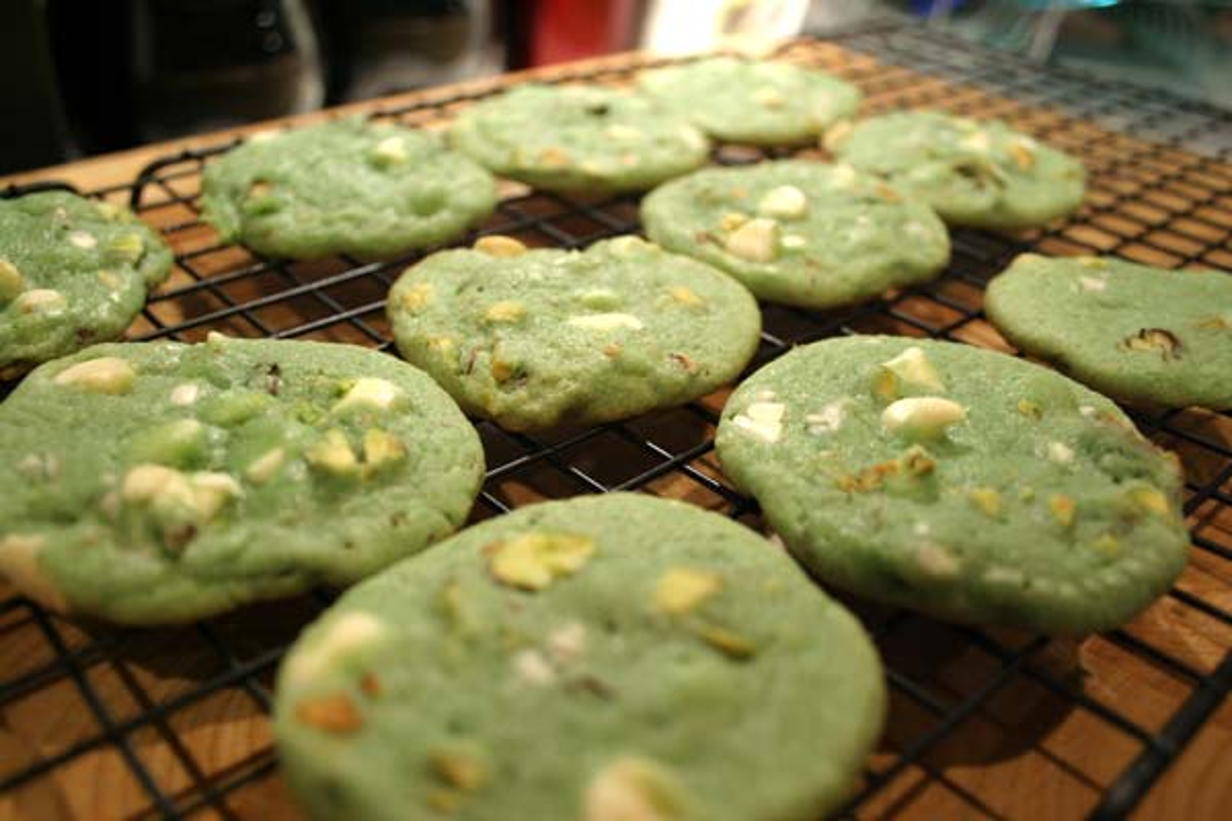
| longest extent of the cookie near (x=955, y=485) | 3 in |
| the cookie near (x=955, y=485) camera distance | 8 in |
| Euclidean distance the white chocolate chip near (x=333, y=647) to the cookie near (x=955, y=485) | 3 in |
